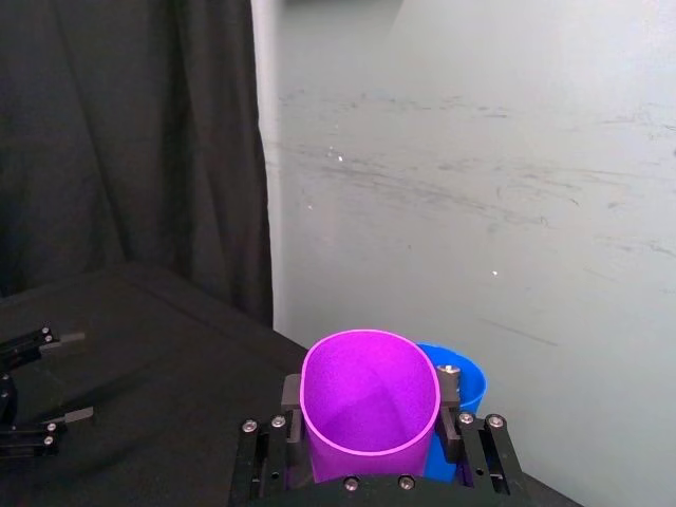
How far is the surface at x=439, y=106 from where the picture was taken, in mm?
Close to 628 millimetres.

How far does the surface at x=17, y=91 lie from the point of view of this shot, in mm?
Roughly 610 millimetres.

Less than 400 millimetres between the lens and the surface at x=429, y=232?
no

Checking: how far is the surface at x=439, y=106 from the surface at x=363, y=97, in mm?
It comes to 145 millimetres.

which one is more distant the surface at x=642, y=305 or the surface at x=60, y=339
The surface at x=642, y=305.

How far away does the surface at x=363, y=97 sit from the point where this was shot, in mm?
About 712 millimetres from the camera.

